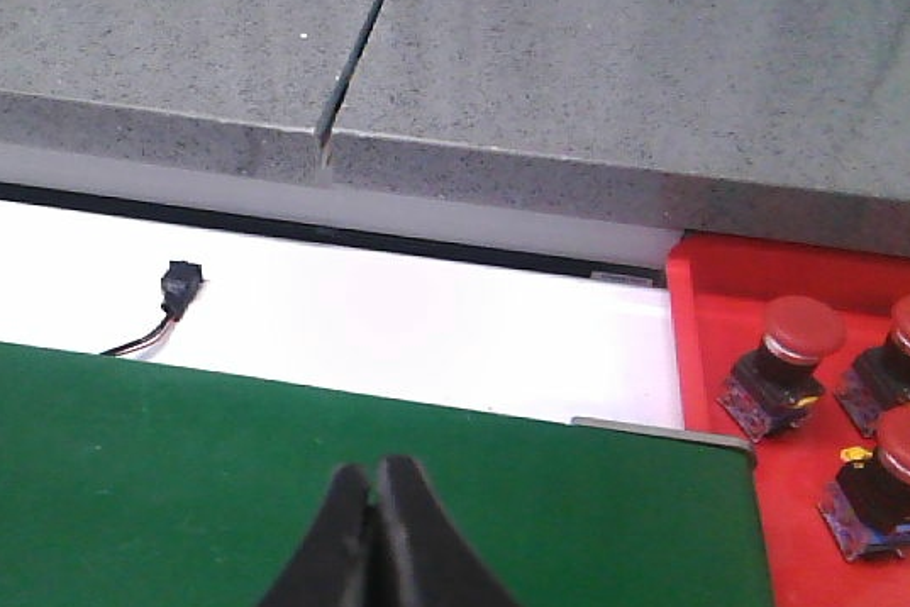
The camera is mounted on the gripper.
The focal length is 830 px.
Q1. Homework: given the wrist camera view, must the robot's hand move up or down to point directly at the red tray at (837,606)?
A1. In the picture, down.

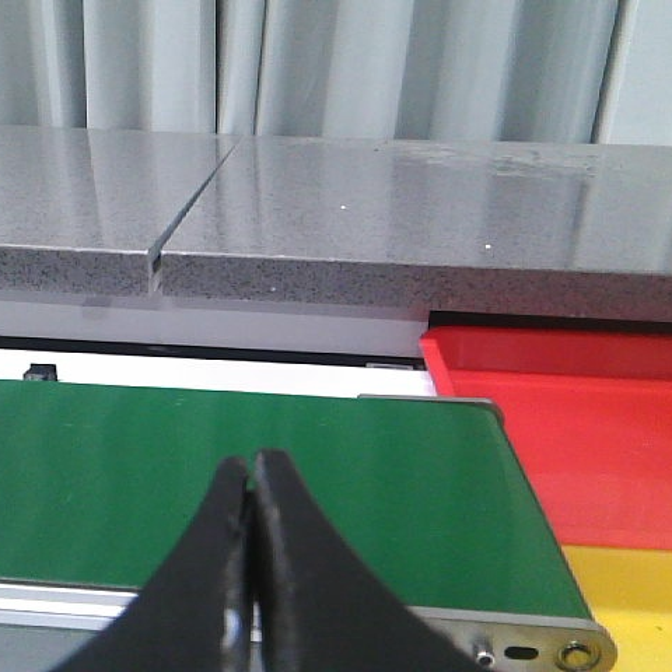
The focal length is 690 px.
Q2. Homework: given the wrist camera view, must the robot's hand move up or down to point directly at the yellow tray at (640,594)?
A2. In the picture, down.

